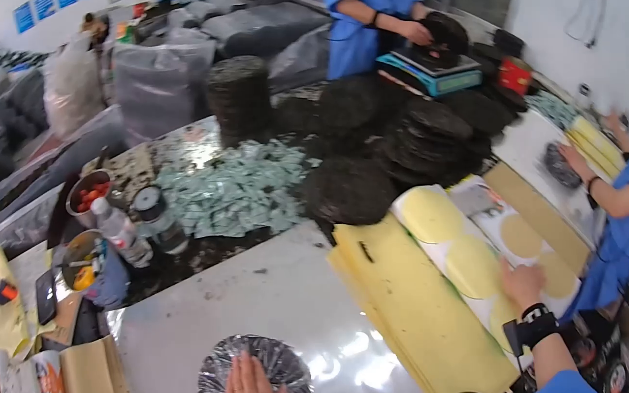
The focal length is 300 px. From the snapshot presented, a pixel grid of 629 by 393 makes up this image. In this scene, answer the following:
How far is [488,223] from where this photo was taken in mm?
638

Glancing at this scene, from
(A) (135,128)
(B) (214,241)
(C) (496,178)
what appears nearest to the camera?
(B) (214,241)

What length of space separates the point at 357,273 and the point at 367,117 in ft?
1.95

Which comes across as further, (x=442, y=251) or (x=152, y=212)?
(x=442, y=251)

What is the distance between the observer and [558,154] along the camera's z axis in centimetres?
78.5

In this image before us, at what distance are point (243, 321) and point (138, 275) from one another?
28.0cm

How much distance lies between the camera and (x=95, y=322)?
1.645 feet

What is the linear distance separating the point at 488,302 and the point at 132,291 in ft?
2.54

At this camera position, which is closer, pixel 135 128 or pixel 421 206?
pixel 421 206

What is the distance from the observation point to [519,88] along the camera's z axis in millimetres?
1029

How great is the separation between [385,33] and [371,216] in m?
0.81

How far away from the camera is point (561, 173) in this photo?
0.77m

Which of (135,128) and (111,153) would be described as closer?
(111,153)

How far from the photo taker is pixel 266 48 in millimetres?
1579

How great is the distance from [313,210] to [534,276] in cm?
51.2

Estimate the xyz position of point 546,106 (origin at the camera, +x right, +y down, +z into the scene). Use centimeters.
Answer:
(110.8, -44.7, 106.3)

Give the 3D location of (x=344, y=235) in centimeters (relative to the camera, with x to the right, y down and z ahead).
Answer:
(6.3, 8.2, 62.8)

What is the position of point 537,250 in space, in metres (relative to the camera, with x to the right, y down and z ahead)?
(0.564, 0.132, 0.589)

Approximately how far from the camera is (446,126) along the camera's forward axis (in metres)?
0.67

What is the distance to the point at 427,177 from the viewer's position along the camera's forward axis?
74.2cm

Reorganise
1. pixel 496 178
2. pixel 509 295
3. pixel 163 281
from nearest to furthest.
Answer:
pixel 509 295
pixel 163 281
pixel 496 178

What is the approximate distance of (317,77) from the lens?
5.478 ft

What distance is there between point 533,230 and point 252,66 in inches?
36.05
